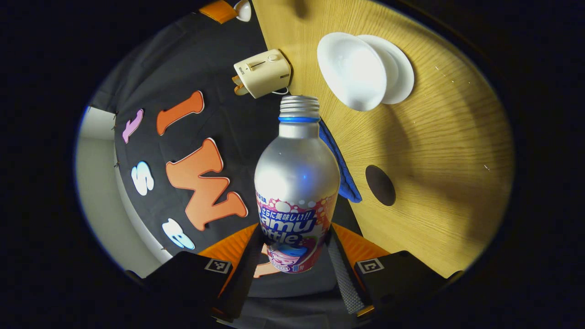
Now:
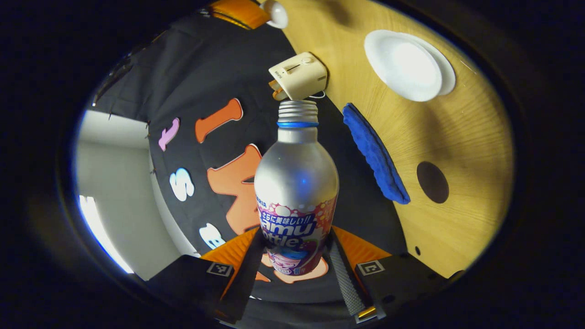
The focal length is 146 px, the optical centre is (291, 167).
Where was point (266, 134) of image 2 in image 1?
[224, 128]
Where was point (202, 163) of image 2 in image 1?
[161, 156]
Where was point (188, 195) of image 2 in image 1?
[148, 189]
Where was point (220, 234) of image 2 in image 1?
[182, 229]
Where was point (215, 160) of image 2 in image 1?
[173, 154]
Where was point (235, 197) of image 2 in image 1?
[192, 192]
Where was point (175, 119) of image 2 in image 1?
[140, 111]
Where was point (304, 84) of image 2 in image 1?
[265, 81]
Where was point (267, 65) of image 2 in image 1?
[235, 58]
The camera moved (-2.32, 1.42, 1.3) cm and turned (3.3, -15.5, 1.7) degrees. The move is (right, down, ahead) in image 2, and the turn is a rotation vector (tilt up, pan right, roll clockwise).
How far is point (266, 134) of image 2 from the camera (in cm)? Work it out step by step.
In image 1: (224, 128)
Lens distortion: too large to triangulate
Estimated depth ~ 58.8 cm
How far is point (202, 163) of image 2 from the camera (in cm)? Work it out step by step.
In image 1: (161, 156)
Lens distortion: too large to triangulate
Estimated depth ~ 64.0 cm
